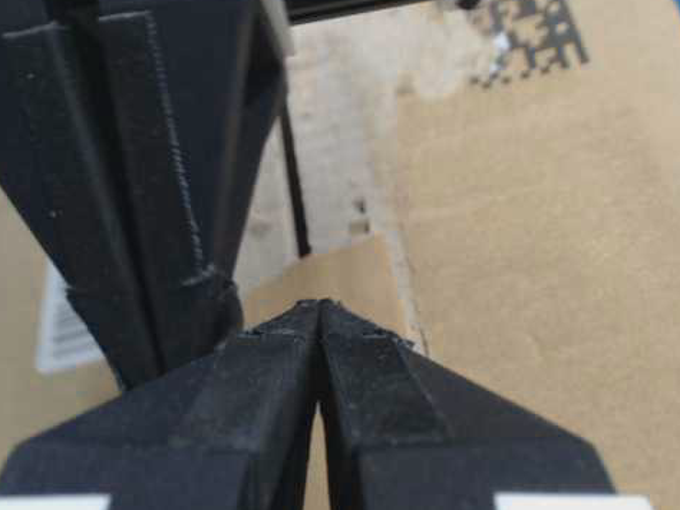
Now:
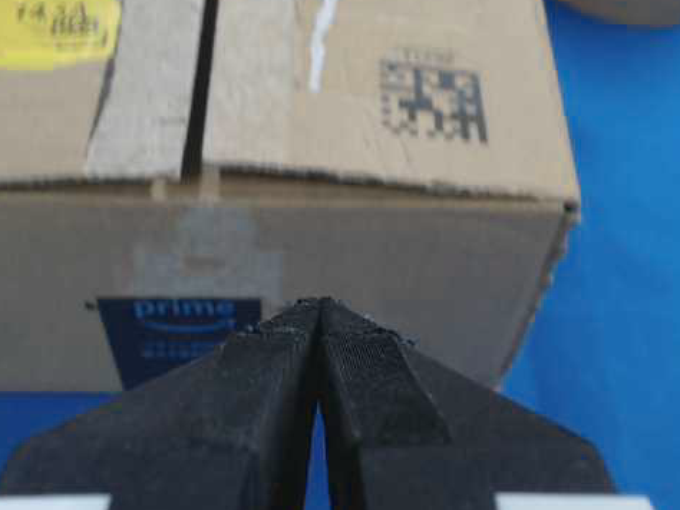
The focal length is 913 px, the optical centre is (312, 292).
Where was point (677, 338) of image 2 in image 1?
out of view
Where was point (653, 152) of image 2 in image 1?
out of view
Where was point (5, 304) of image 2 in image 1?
out of view
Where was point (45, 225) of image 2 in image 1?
out of view
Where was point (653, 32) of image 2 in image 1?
out of view
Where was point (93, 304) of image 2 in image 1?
out of view
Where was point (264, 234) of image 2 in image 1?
out of view
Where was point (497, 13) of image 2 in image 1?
out of view
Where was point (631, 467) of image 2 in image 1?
out of view
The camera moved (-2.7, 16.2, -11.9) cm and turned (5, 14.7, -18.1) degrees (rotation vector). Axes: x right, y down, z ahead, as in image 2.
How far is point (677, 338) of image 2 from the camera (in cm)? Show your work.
In image 1: out of view, so can't triangulate
Estimated depth ≈ 33.5 cm
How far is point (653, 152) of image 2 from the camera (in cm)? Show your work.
In image 1: out of view, so can't triangulate
Estimated depth ≈ 39.7 cm
